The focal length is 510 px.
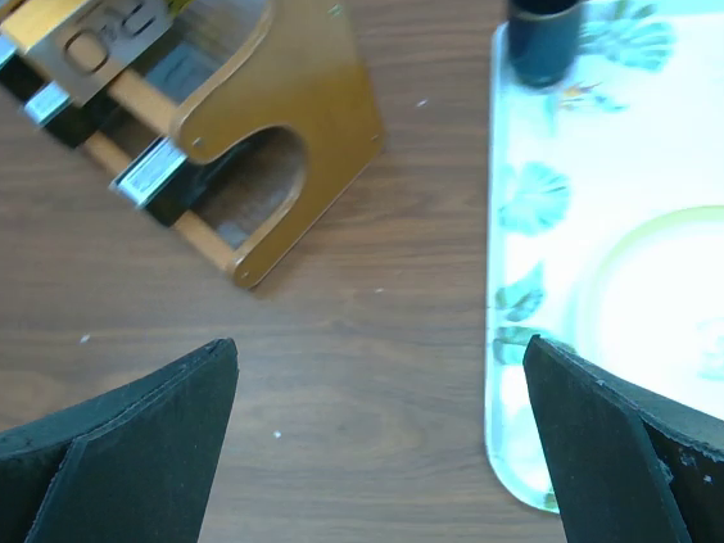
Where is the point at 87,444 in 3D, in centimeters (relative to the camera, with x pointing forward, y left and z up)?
(7.8, 4.2, -2.7)

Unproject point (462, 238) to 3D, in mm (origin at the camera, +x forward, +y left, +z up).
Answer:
(419, -84, 28)

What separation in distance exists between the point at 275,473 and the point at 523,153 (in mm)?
330

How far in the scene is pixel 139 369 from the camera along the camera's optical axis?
1.448ft

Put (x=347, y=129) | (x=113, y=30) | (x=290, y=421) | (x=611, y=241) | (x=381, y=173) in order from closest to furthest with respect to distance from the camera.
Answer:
(x=113, y=30) → (x=611, y=241) → (x=290, y=421) → (x=347, y=129) → (x=381, y=173)

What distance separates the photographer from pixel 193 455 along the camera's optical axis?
117 mm

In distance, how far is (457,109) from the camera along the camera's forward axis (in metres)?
0.473

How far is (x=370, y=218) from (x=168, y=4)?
215 millimetres

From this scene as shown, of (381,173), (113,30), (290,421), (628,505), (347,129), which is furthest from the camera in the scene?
(381,173)

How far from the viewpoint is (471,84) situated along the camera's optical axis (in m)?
0.482

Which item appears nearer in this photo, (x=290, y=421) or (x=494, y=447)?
(x=494, y=447)

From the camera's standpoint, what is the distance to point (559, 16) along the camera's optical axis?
38.5 cm

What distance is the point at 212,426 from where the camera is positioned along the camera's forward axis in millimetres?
130

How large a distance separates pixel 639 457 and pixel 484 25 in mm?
516

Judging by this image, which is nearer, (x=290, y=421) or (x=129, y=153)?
(x=290, y=421)

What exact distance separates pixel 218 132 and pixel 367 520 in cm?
28.1

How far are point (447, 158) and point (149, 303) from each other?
0.985ft

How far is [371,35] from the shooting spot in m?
0.538

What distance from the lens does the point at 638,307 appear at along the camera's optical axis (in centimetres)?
35.2

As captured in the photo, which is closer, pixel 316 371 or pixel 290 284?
pixel 316 371

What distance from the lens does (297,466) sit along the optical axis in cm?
37.6

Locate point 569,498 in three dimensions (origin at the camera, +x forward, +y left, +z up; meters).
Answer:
(0.111, -0.048, -0.052)

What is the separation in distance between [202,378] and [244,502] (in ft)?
0.963
